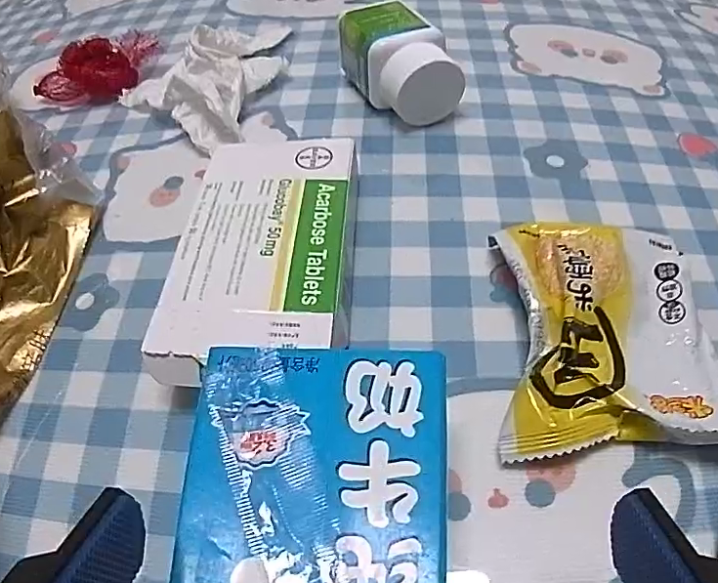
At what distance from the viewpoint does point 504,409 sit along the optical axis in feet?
0.625

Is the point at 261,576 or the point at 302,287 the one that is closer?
the point at 261,576

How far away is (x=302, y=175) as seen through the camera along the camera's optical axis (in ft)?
0.767

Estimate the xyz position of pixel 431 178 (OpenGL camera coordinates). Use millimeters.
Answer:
(32, 51, -263)

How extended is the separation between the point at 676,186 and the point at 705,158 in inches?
1.40

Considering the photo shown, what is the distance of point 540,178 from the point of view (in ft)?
0.854

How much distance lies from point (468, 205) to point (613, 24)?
0.225 m

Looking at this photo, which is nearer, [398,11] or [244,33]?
[398,11]

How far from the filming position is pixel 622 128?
0.284 meters

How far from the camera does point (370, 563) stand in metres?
0.123

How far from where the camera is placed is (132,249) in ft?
0.815

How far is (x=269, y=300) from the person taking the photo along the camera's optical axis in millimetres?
196

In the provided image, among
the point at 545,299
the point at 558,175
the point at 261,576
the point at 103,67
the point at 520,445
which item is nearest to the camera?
the point at 261,576

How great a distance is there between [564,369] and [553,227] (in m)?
0.067

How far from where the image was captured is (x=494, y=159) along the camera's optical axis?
0.884 feet

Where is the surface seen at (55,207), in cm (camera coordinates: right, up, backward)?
(-13.3, 3.9, -24.0)

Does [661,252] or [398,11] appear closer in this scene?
[661,252]

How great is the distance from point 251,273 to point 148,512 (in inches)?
3.39

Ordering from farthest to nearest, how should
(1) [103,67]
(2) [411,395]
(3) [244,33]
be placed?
(3) [244,33], (1) [103,67], (2) [411,395]

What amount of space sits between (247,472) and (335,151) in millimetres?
145

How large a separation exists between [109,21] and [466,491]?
429 mm

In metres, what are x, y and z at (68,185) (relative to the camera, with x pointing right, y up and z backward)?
(-0.127, 0.048, -0.240)

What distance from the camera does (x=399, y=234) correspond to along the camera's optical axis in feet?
0.794
